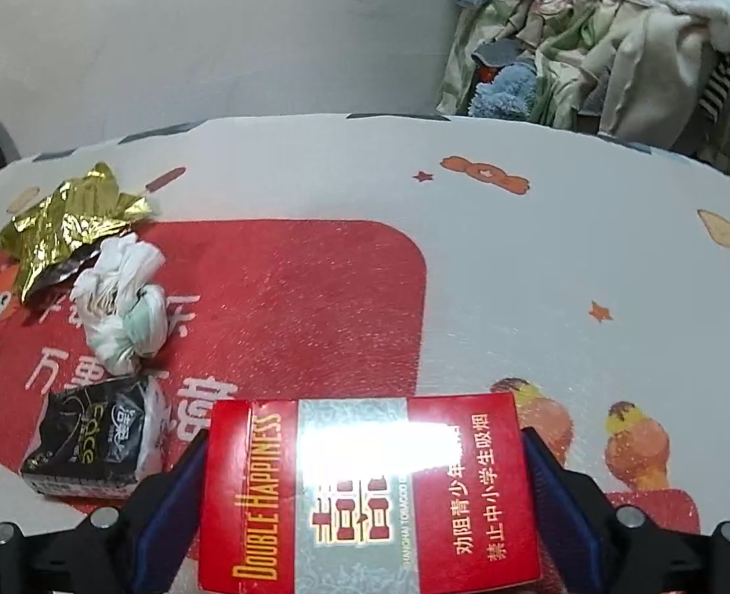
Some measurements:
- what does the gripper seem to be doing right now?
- holding a red cigarette pack
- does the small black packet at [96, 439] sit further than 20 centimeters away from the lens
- no
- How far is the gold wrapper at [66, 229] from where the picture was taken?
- 20.9 centimeters
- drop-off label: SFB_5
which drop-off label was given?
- the drop-off label is SFB_5.
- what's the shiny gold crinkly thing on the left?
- a crumpled foil wrapper
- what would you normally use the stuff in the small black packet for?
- wiping your face or hands
